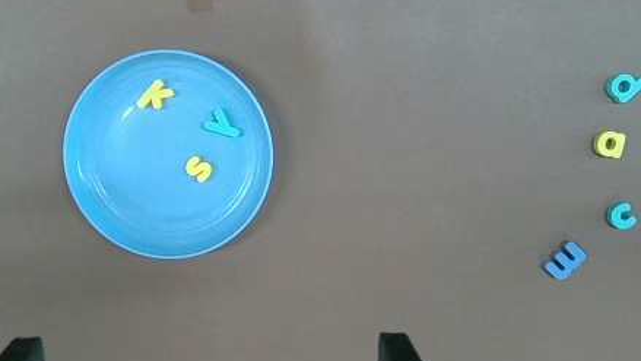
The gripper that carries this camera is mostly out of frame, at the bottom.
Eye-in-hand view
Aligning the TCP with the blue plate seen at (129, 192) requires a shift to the left.
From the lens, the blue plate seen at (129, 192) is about 0.55 meters away.
